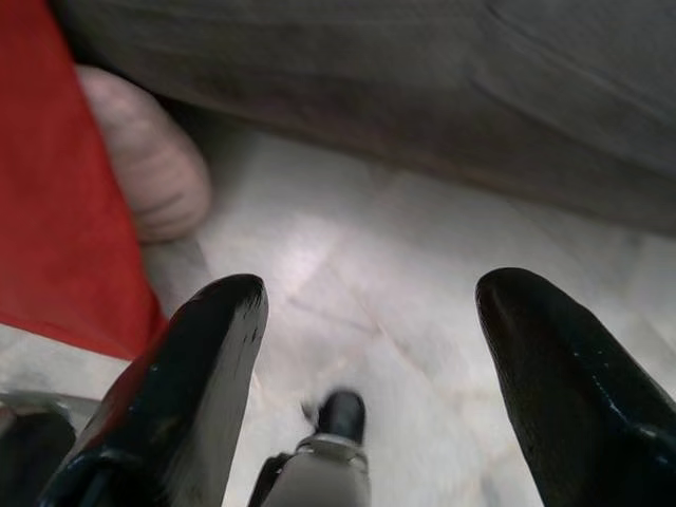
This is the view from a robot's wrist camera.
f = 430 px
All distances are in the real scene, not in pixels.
- Tell me the distance between the spot at (94,183) and the spot at (66,292). Tell me briefly.
- Best guess: 143 mm.
- For this image, is the spot at (449,321) less than 250 mm away from the camera? (yes/no)
- No.
- What is the distance between the camera and the spot at (394,284)? Tell me briefly.
- Depth: 643 mm.
- Checking: how far is the spot at (94,183) from my camera right now? Tell me briefly.
- About 416 mm from the camera.
- i need the depth for the spot at (67,175)
Tell me briefly.
- Roughly 391 mm from the viewpoint.
- How far is the spot at (306,385) from where the picture was taken? Tell me briefly.
- That's 632 mm.
- Quick one: depth of the spot at (66,292)? Tell me briefly.
- It's about 474 mm away.
- How far from the camera would you say the spot at (617,376) is? Tell me briefly.
- It's roughly 61 mm from the lens.
